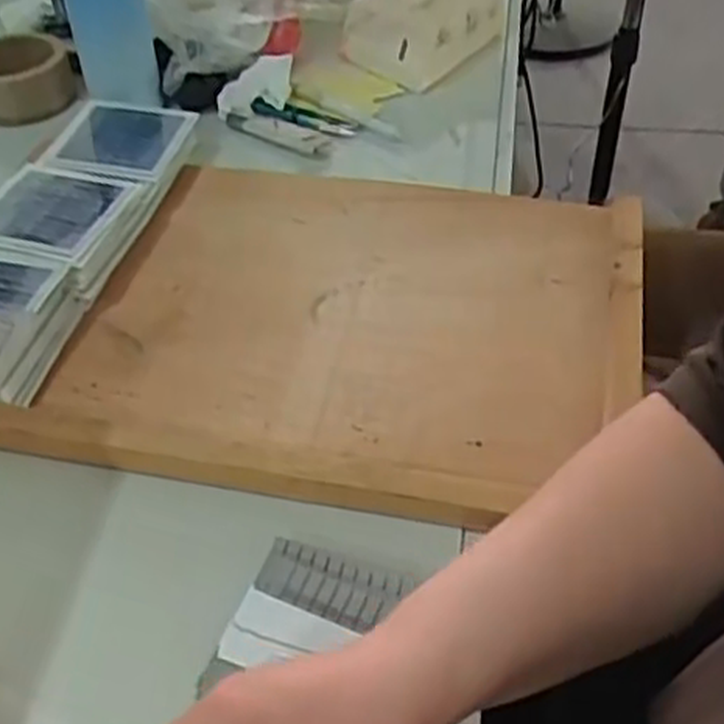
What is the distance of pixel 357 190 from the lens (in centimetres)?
74.0

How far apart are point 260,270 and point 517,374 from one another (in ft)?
0.67

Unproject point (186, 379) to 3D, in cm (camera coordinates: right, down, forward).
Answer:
(-11.0, 1.1, 59.0)

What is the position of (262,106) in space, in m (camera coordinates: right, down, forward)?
(-0.091, -0.232, 0.844)

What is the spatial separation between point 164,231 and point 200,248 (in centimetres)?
3.8

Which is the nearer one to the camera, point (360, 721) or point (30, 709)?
point (360, 721)

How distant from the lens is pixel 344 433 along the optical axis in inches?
21.94

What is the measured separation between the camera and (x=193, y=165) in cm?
78.4

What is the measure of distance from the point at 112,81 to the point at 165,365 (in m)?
0.36

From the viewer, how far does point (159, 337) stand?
62.8 centimetres

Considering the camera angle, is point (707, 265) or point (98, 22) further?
point (707, 265)

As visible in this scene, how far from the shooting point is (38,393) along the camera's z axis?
1.956 feet

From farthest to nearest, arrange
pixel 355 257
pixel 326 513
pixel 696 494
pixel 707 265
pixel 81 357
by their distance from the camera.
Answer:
1. pixel 707 265
2. pixel 355 257
3. pixel 81 357
4. pixel 326 513
5. pixel 696 494

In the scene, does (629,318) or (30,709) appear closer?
(30,709)

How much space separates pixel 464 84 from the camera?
968 millimetres

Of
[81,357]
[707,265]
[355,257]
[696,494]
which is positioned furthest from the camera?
[707,265]

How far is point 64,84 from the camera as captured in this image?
0.84 meters

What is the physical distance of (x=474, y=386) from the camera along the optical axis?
585 millimetres

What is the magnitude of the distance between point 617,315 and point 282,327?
0.22 metres

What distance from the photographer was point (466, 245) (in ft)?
2.17

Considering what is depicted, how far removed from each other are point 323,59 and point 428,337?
0.39m

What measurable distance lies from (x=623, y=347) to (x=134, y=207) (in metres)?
0.36

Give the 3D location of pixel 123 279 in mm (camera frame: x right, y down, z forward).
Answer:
(-172, -60, 675)
